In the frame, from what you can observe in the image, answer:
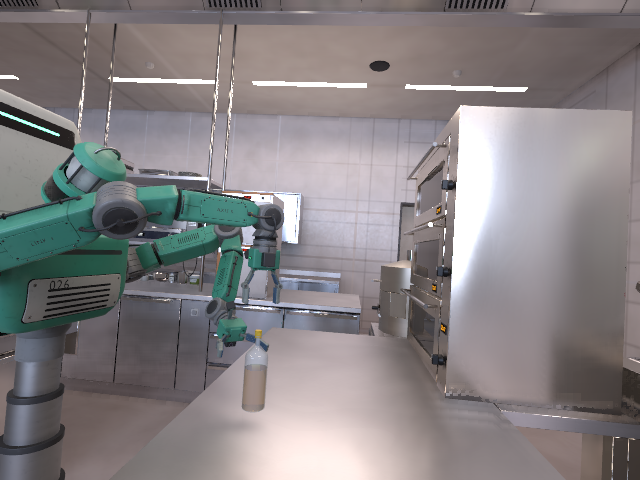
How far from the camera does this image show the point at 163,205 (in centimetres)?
76.9

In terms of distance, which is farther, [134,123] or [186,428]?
[134,123]

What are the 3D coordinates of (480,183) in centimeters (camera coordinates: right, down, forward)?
(49.3, -17.3, 108.6)

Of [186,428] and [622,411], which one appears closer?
[186,428]

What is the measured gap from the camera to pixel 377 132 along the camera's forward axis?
5929 mm

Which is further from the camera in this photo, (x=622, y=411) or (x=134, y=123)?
(x=134, y=123)

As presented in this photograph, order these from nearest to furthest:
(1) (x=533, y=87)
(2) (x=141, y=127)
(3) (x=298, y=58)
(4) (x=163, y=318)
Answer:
(4) (x=163, y=318) → (3) (x=298, y=58) → (1) (x=533, y=87) → (2) (x=141, y=127)

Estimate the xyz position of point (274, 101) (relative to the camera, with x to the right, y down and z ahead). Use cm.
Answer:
(-71.5, -217.5, 556.0)

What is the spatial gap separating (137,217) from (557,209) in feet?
3.752

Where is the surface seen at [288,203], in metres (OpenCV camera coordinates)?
(-0.504, -0.585, 5.670)

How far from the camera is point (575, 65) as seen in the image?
158.46 inches

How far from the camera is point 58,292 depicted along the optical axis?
87.5 cm

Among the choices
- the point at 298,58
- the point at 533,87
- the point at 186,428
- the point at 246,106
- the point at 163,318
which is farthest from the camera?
the point at 246,106

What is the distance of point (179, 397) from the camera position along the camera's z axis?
288.2 centimetres

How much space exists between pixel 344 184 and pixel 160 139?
11.002 feet

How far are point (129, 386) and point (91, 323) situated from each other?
60.9 centimetres

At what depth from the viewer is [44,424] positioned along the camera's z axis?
0.921m

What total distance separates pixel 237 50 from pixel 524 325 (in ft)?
14.099

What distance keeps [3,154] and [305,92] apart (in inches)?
185.20

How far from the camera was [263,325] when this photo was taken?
281.1 centimetres

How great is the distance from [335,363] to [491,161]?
884 mm

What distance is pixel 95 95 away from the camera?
579.3cm

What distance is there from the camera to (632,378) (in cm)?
107.6
